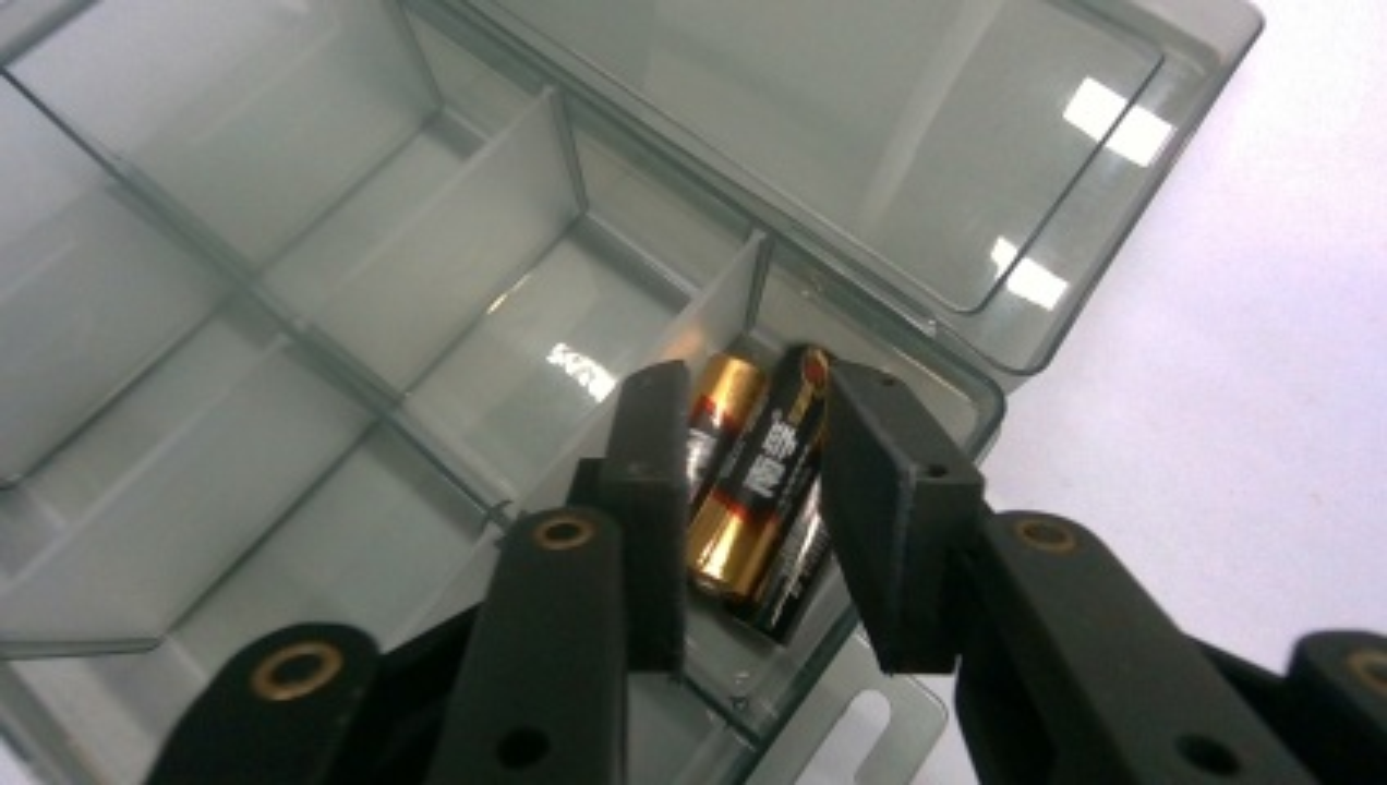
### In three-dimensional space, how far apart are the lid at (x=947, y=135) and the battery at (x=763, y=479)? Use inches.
Roughly 4 in.

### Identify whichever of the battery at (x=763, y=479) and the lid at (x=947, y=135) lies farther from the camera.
The lid is farther.

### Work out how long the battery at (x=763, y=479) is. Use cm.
About 5 cm.

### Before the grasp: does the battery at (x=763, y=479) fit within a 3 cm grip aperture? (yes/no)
yes

